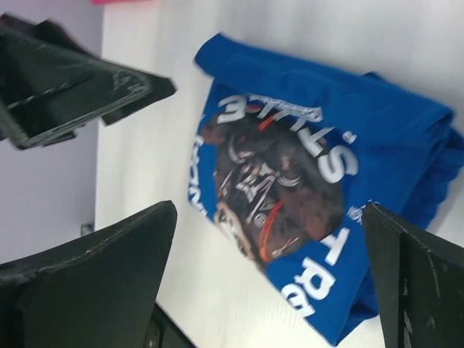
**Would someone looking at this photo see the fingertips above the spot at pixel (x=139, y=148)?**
No.

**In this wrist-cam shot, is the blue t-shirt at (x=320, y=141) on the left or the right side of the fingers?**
Right, no doubt.

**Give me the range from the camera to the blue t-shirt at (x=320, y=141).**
I'd say 10.0 inches.

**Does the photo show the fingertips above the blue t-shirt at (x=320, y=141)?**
No.

